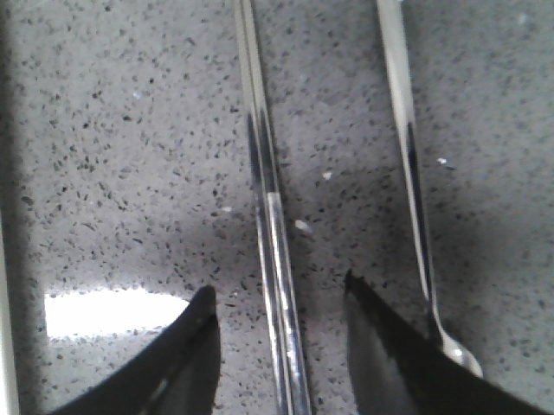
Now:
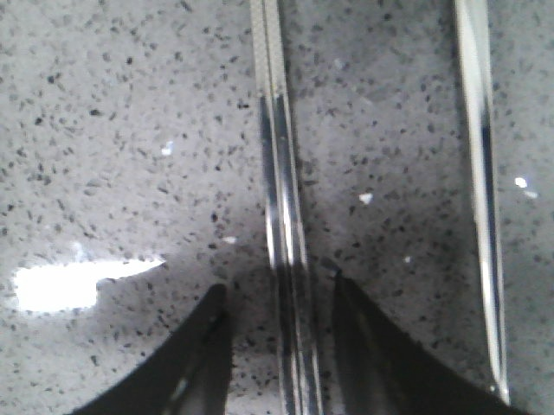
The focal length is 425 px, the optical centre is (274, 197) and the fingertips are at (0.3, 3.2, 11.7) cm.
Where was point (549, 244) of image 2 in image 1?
[467, 205]
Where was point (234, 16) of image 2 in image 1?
[225, 47]
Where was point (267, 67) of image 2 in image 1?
[250, 83]
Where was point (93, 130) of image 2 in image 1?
[125, 131]
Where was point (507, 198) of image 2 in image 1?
[432, 172]
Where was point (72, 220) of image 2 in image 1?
[109, 197]
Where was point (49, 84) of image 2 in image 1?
[94, 99]
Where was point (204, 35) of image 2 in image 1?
[205, 61]
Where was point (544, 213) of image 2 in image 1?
[460, 182]
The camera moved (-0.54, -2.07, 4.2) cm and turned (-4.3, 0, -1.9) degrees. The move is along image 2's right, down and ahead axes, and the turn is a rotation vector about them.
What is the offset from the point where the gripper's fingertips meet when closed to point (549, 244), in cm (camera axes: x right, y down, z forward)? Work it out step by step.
In image 1: (467, 205)
Lens distortion: small
Corrected for the turn = (467, 205) rotated by (4.3, 0, 1.9) degrees = (467, 179)
Shift in x = 467 − 549 = -82 px
Pixels from centre = 467 − 274 = 193 px
Depth = (focal length × move right − pixels from centre × move ahead) / shift = (425 × (-0.54) − 193 × 4.2) / (-82) = (-229.5 − 810.6) / (-82) = -1040.1 / (-82) = 12.7 cm
Right of the camera = (x − centre x) × depth / focal length = (549 − 274) × 12.7 / 425 = 8.2 cm
Down from the camera = (y − centre y) × depth / focal length = (244 − 197) × 12.7 / 425 = 1.4 cm
Offset = (right, down, depth) − fingertips = (8.2, 1.4, 12.7) − (0.3, 3.2, 11.7) = (7.9, -1.8, 1.0) cm
Between the fingers? no
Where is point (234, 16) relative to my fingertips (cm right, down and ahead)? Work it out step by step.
In image 1: (225, 47)
Lens distortion: small
Corrected for the turn = (225, 47) rotated by (4.3, 0, 1.9) degrees = (229, 8)
Shift in y = 8 − 16 = -8 px, too small to triangulate
Depth ≈ 11.8 cm
Right of the camera = (x − centre x) × depth / focal length = (234 − 274) × 11.8 / 425 = -1.1 cm
Down from the camera = (y − centre y) × depth / focal length = (16 − 197) × 11.8 / 425 = -5.0 cm
Offset = (right, down, depth) − fingertips = (-1.1, -5.0, 11.8) − (0.3, 3.2, 11.7) = (-1.4, -8.2, 0.1) cm
Between the fingers? no
